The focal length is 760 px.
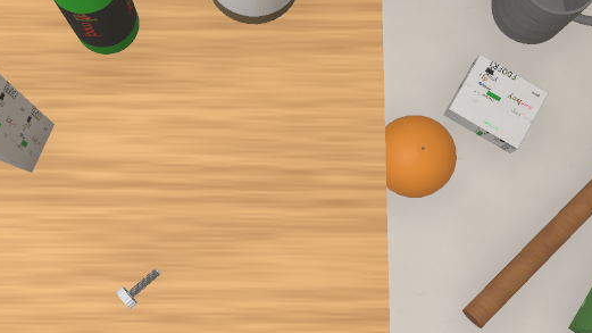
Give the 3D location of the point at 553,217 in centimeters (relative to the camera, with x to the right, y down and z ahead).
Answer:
(25.9, 5.1, 77.1)

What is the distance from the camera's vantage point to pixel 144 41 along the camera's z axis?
1.718 feet

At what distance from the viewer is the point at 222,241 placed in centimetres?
50.2

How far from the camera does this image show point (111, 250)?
1.630 feet

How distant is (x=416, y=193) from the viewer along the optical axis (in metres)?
0.731

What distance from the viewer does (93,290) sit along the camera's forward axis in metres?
0.492

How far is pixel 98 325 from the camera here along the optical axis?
19.21 inches

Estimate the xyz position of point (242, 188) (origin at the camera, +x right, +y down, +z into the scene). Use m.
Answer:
(-0.036, 0.014, 0.509)

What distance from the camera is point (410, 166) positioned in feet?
2.338

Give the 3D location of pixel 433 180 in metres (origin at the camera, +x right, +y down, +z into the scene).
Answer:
(0.130, 0.013, 0.719)

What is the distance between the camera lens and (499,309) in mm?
746

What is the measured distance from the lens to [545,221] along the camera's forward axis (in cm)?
78.4
